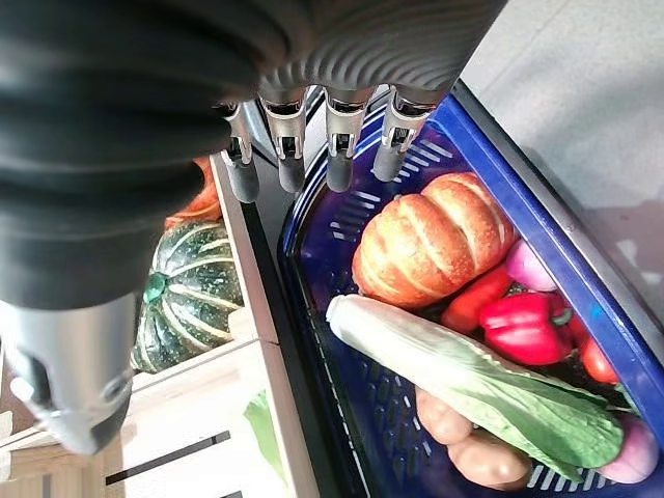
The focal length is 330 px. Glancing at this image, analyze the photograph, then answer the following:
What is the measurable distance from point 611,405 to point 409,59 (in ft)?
1.493

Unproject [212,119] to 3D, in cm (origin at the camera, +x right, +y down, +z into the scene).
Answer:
(-1.9, -2.8, 6.3)

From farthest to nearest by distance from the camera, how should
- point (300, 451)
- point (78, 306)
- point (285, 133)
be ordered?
point (300, 451) > point (285, 133) > point (78, 306)

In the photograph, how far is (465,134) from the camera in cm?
32.3

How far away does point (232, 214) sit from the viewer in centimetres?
46.7

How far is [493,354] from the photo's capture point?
15.03 inches

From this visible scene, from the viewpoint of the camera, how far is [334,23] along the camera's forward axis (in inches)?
2.55

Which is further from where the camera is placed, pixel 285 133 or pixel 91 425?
pixel 285 133

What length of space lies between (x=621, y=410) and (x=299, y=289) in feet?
1.284

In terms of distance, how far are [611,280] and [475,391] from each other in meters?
0.174

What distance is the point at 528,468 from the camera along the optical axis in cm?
40.8

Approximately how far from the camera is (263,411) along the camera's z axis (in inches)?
17.03

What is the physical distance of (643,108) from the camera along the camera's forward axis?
494 mm

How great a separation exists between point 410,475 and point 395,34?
1.564 ft

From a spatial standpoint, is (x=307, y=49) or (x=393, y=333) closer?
(x=307, y=49)

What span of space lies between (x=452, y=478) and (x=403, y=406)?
10.5 centimetres

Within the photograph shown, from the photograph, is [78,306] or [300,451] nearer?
[78,306]

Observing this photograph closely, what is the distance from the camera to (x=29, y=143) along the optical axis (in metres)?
0.045

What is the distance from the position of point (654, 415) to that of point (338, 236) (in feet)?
1.301

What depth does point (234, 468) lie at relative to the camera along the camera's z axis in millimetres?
502

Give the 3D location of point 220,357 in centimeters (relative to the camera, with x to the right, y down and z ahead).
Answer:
(-11.4, 11.2, 40.2)

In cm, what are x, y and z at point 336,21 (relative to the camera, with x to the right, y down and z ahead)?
(0.4, -4.7, 6.4)

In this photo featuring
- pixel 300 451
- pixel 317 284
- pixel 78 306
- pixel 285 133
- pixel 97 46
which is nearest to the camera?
pixel 97 46
